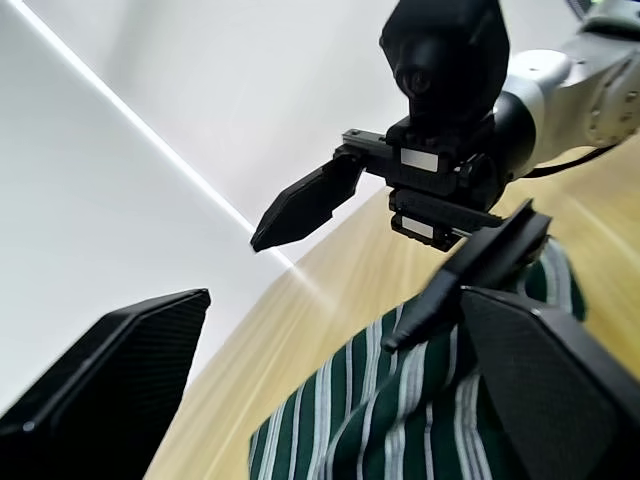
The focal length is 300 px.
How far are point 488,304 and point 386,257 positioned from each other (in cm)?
37.7

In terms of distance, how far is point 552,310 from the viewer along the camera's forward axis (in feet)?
0.220

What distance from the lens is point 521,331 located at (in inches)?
2.71

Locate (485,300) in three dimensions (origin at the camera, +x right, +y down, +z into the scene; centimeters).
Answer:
(4.5, 1.1, 8.4)

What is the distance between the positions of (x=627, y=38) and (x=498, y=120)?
88mm

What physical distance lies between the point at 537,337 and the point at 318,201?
0.455ft

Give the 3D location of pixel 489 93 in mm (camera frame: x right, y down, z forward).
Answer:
(77, -78, 142)

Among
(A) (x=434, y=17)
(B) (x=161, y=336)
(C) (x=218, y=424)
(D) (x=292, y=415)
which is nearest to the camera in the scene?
(B) (x=161, y=336)

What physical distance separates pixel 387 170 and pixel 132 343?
0.505 feet

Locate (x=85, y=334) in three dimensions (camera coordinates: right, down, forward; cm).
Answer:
(-4.9, 1.5, 6.2)

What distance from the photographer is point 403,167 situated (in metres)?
0.170

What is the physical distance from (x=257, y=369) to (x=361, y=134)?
1.390ft

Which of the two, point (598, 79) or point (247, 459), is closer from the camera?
point (598, 79)

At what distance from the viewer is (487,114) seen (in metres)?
0.152

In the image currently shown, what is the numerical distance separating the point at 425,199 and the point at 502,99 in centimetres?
6.8

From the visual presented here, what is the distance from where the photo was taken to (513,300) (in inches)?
2.94

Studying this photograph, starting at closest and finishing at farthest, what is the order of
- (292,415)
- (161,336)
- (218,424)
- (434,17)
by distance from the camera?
(161,336) < (434,17) < (292,415) < (218,424)

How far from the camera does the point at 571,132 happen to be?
18.4cm

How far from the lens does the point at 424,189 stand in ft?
0.549

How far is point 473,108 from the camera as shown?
145 mm

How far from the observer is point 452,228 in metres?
0.163

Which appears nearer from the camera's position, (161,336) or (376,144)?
(161,336)
